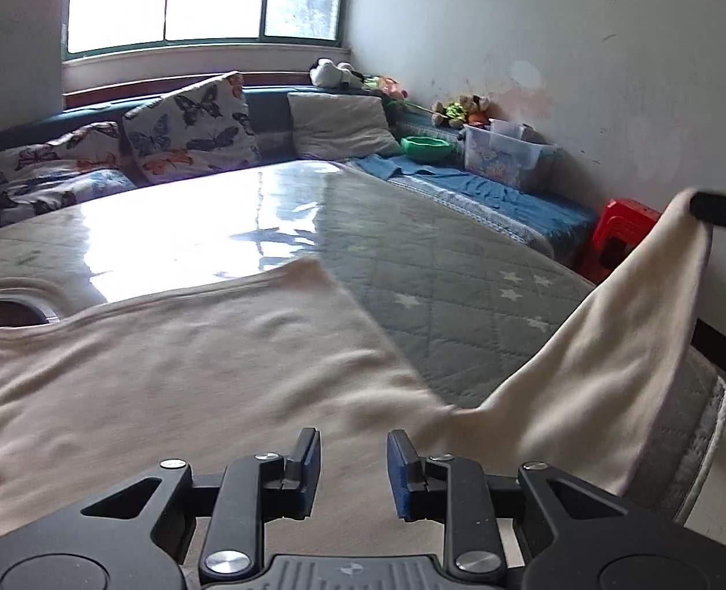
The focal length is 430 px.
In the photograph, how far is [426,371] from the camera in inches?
10.69

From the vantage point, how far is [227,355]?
25.8cm

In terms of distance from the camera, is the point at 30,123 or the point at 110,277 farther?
the point at 30,123

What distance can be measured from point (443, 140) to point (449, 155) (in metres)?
0.129

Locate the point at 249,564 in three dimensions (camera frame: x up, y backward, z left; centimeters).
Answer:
(-4.4, -5.8, 1.9)

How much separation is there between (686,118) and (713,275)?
2.316ft

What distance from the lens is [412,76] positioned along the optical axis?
257.2cm

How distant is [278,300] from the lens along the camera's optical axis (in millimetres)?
315

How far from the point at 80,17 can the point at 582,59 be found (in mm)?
2838

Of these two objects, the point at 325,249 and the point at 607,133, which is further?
the point at 607,133

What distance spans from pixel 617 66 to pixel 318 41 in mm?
2164

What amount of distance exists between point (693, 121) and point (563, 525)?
205.4 centimetres

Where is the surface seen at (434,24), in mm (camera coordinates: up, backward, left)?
(1708, -2287, -447)

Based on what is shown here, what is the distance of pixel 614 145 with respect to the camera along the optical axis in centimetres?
168.9

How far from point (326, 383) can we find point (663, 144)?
1.988 m

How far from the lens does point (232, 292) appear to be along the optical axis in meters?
0.319

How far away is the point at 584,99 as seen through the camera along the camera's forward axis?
5.711ft

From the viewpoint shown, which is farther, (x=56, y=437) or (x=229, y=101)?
(x=229, y=101)

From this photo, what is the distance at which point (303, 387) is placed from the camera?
24.0cm

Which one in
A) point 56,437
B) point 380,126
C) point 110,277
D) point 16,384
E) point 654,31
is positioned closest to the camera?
point 56,437

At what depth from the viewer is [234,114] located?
6.184 ft

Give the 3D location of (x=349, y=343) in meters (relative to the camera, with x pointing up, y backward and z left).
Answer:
(-0.032, -0.279, 0.009)

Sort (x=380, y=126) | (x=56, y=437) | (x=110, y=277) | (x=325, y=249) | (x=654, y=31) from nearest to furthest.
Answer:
(x=56, y=437)
(x=110, y=277)
(x=325, y=249)
(x=654, y=31)
(x=380, y=126)
